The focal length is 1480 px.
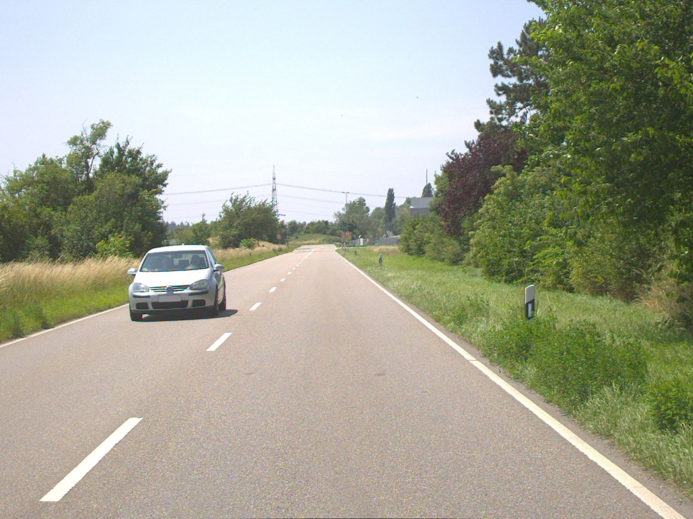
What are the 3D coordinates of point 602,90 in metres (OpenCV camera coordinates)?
(4.23, -2.78, 24.47)

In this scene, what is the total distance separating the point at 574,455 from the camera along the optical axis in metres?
10.7

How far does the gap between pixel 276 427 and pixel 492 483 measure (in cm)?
328

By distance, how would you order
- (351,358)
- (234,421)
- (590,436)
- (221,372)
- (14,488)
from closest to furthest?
(14,488)
(590,436)
(234,421)
(221,372)
(351,358)

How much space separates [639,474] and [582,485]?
0.76m

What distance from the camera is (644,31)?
21.0 metres

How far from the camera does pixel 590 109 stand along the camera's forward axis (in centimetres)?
2248

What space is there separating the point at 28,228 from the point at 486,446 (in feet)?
194

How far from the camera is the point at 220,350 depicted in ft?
67.1

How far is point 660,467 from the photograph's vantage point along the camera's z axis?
9631 mm

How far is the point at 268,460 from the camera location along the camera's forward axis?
10333 millimetres

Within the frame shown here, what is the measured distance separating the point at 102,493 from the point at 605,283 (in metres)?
34.0

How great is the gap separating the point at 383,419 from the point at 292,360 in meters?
6.15

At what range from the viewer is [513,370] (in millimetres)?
17353

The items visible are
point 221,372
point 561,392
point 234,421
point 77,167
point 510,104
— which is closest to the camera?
point 234,421

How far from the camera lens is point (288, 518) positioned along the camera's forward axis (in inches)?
326

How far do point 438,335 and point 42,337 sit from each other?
6.97m

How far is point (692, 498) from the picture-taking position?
343 inches

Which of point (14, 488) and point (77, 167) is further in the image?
point (77, 167)

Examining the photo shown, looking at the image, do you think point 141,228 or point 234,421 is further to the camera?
point 141,228

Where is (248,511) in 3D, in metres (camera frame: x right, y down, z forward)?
(-0.55, 1.42, 8.40)

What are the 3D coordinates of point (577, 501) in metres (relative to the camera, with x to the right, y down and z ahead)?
(1.36, 1.42, 8.72)

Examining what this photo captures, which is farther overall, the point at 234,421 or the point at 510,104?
the point at 510,104
